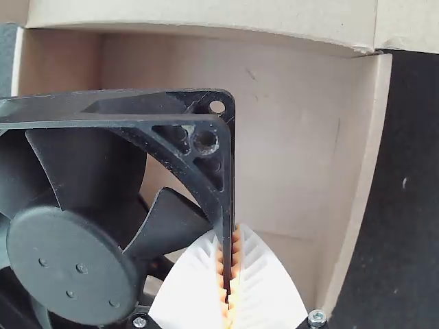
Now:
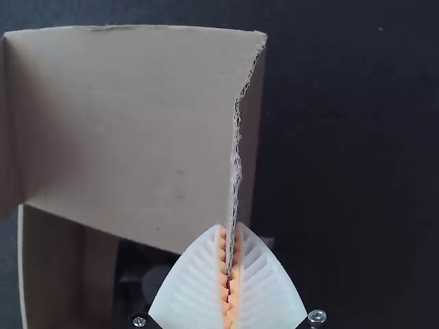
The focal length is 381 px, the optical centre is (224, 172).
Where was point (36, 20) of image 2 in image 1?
out of view
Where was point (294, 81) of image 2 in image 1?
out of view
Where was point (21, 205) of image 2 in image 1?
[23, 31]
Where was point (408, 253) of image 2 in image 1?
out of view
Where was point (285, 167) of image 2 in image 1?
out of view
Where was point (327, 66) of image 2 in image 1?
out of view
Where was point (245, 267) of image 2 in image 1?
moved
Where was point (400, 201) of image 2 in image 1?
out of view
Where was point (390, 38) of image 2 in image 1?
out of view
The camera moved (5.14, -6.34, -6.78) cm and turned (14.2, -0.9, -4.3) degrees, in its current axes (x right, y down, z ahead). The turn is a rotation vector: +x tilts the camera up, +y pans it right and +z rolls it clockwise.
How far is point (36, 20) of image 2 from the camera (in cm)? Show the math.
In image 1: out of view, so can't triangulate
Estimated depth: about 34.3 cm
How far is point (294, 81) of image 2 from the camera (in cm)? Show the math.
In image 1: out of view, so can't triangulate
Estimated depth: about 28.1 cm
